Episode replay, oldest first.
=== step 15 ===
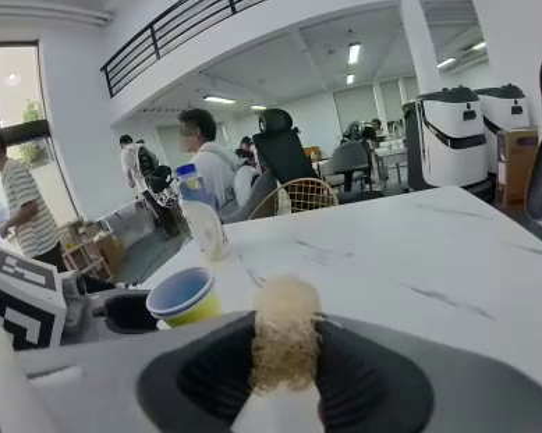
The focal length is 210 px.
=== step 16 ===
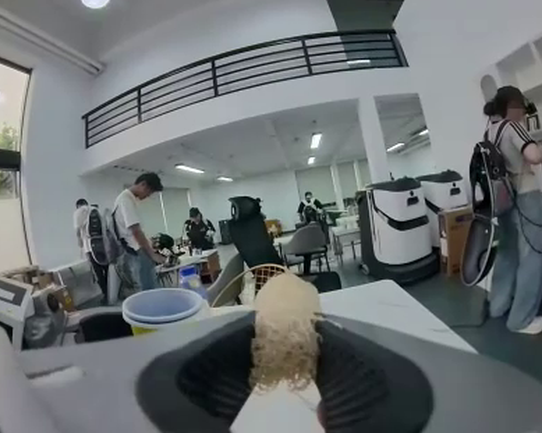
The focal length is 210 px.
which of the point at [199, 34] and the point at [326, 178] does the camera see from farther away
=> the point at [326, 178]
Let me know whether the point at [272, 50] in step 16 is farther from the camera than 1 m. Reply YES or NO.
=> YES
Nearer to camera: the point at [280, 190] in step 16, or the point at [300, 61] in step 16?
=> the point at [300, 61] in step 16
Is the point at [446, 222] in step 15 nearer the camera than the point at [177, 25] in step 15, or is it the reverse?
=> the point at [446, 222] in step 15
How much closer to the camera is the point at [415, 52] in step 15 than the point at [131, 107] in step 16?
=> 1.50 m
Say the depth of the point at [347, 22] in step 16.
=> approximately 3.38 m
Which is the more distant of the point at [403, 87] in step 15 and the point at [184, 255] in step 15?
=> the point at [403, 87] in step 15
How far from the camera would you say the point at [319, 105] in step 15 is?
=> approximately 5.16 m
